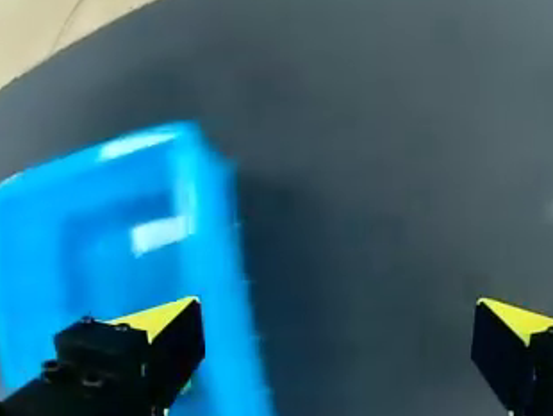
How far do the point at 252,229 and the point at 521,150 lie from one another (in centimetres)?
18.1

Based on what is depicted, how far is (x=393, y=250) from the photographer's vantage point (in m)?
0.213

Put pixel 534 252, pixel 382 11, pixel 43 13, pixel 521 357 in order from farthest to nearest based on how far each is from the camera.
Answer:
1. pixel 43 13
2. pixel 382 11
3. pixel 534 252
4. pixel 521 357

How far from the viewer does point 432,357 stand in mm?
198

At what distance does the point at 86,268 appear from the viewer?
25.5 cm

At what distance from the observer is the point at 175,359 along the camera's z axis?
95mm

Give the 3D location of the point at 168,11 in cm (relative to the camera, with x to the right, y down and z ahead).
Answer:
(-9.6, -15.8, 27.4)

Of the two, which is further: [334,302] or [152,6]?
[152,6]

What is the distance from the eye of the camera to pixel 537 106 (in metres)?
0.203

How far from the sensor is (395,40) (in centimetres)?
23.1

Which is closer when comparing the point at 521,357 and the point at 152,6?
the point at 521,357

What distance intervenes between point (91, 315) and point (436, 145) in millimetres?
268

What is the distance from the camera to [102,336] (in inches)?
3.08

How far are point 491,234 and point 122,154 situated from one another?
0.705ft

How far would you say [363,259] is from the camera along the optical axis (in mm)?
216

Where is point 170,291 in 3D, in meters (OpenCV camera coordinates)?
(-0.071, 0.056, 0.237)

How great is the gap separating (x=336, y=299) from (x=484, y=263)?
92mm

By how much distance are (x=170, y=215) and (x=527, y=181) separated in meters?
0.234

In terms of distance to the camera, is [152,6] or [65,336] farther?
[152,6]

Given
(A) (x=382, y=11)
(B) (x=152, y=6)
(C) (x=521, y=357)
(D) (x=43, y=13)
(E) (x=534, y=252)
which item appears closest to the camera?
(C) (x=521, y=357)

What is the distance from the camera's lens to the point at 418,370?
199 mm

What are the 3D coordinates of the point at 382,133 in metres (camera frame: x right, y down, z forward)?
(0.066, -0.046, 0.224)

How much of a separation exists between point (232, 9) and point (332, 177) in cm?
15.5
